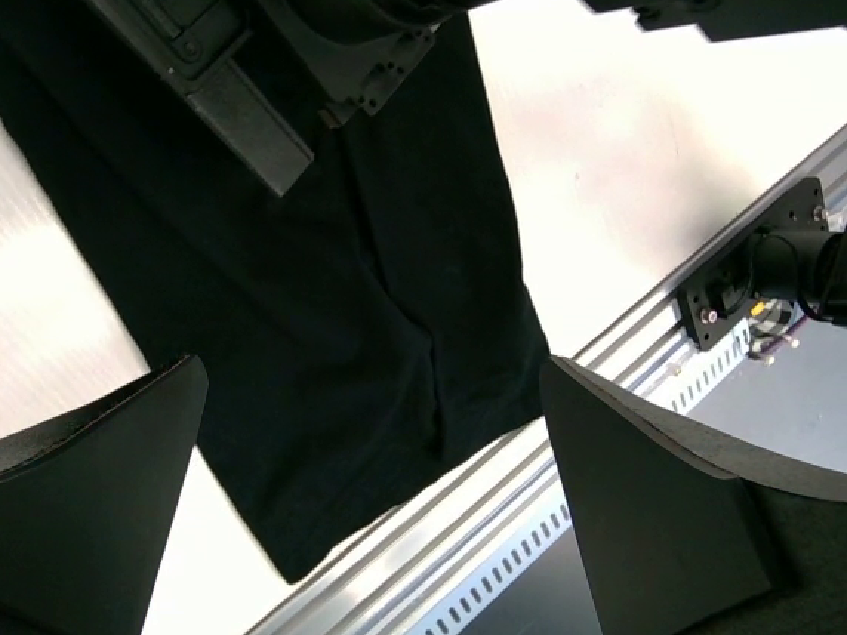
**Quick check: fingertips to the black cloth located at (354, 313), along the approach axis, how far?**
12.4 cm.

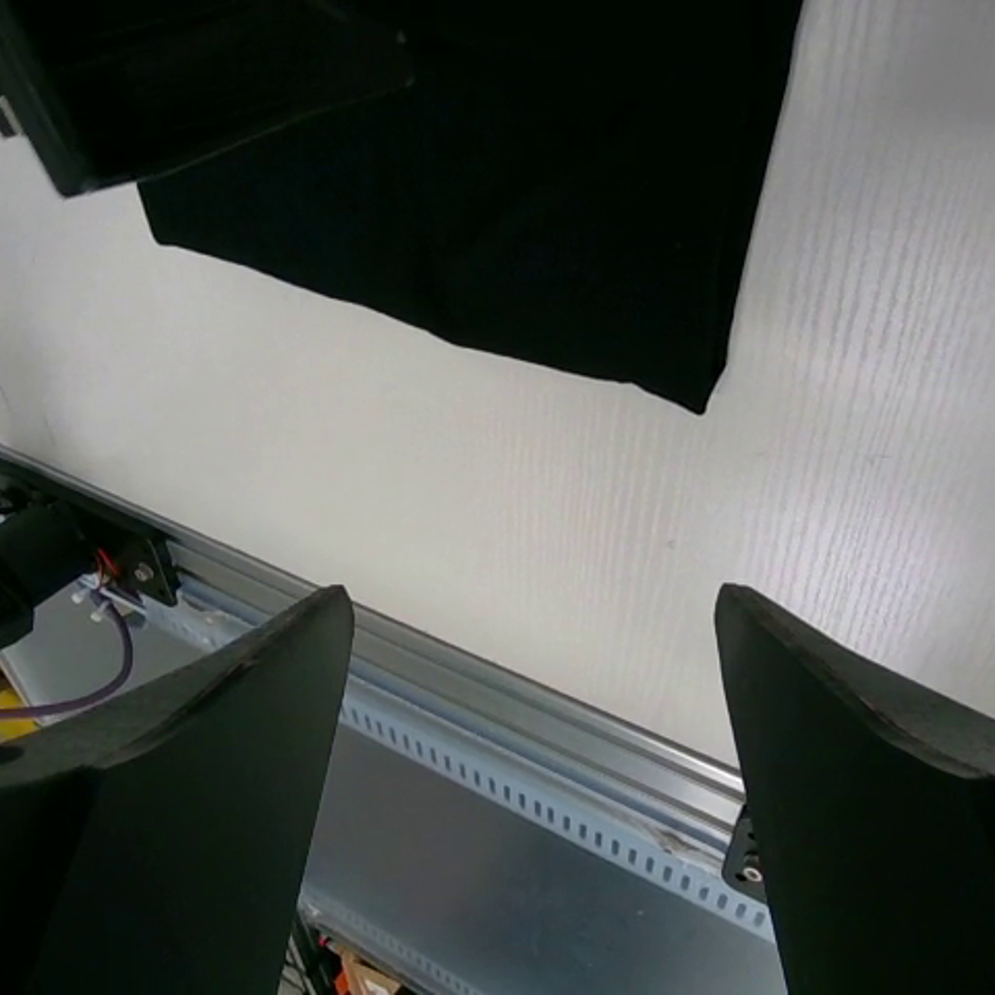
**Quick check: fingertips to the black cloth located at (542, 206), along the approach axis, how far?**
15.4 cm.

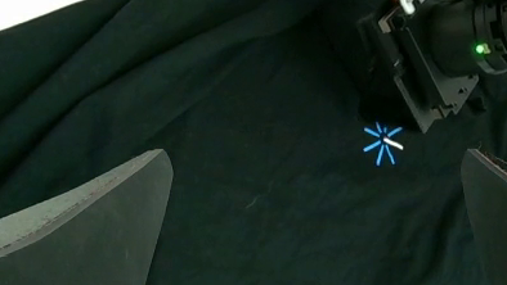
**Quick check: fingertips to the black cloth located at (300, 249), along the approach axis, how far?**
9.0 cm.

